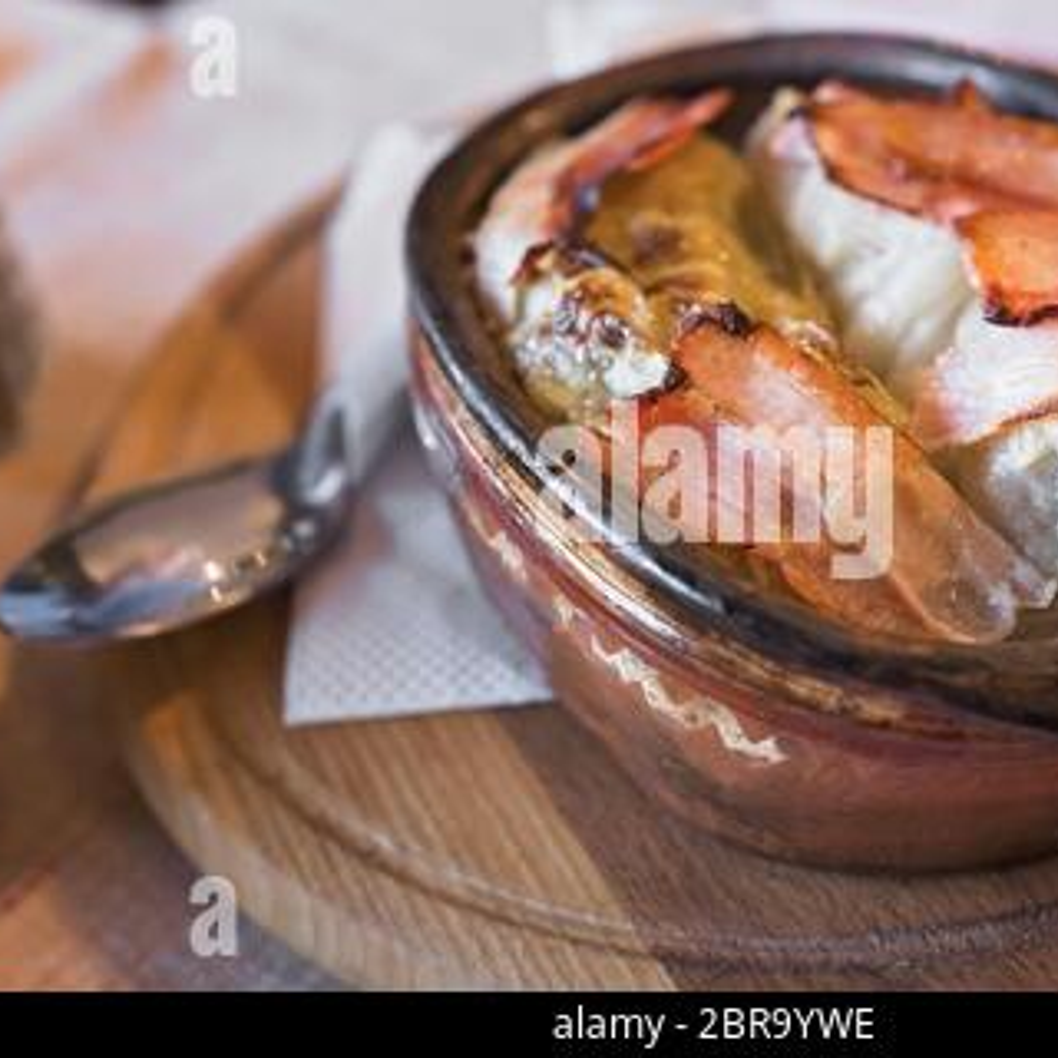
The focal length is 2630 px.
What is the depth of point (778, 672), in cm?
44.3
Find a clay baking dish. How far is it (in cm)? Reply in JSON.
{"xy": [867, 699], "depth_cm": 43.8}
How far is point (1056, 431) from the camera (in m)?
0.471
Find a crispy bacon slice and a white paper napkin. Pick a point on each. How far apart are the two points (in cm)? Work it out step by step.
Crispy bacon slice: pixel (920, 500), depth ≈ 46.5 cm
White paper napkin: pixel (398, 524), depth ≈ 56.2 cm
Gap in the image plane ≈ 10.4 cm
Depth gap = 56.2 − 46.5 = 9.7 cm
Straight-line distance = √(gap in the image plane² + depth gap²) = √(10.4² + 9.7²) = 14.2 cm
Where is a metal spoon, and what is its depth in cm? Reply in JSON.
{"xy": [183, 547], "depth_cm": 54.3}
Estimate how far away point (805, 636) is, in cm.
43.6
